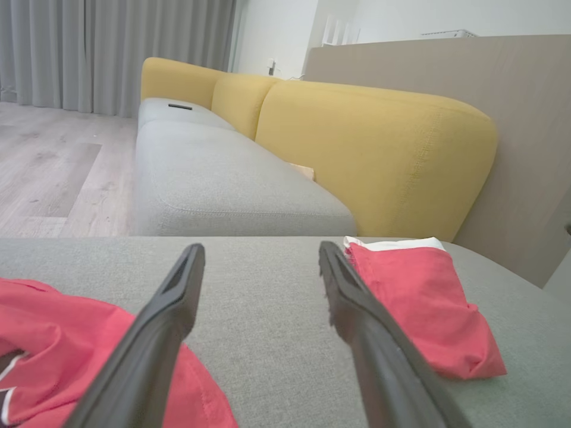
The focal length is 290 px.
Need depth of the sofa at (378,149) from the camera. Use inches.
Approximately 33.8 inches.
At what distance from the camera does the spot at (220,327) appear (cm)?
Approximately 26.6 centimetres.
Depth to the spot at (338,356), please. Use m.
Approximately 0.270 metres.
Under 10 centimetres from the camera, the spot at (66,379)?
No.
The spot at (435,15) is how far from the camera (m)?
Approximately 1.401 metres.
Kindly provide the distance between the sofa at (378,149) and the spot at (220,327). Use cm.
Approximately 73.5 centimetres.
